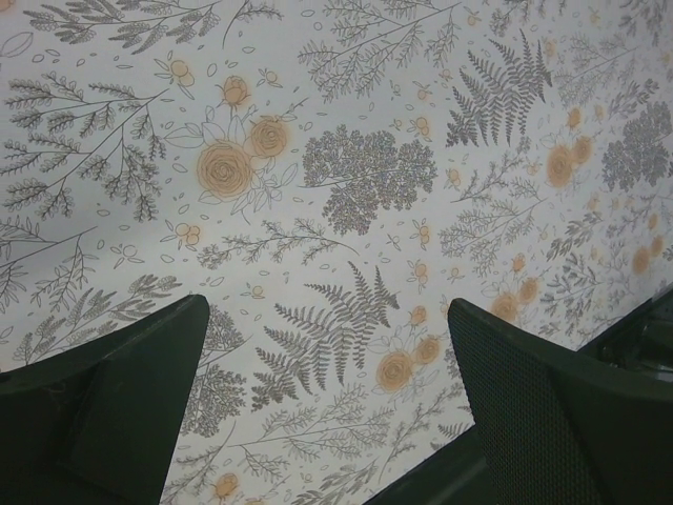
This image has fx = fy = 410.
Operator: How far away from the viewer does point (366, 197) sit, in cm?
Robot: Approximately 35 centimeters.
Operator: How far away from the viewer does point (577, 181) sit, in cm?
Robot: Approximately 47 centimeters.
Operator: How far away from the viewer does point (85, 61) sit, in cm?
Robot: Approximately 25 centimeters.
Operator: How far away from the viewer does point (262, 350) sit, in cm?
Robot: Approximately 33 centimeters.
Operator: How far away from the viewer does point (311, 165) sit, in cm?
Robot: Approximately 32 centimeters.
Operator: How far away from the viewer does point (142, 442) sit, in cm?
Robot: Approximately 10 centimeters.
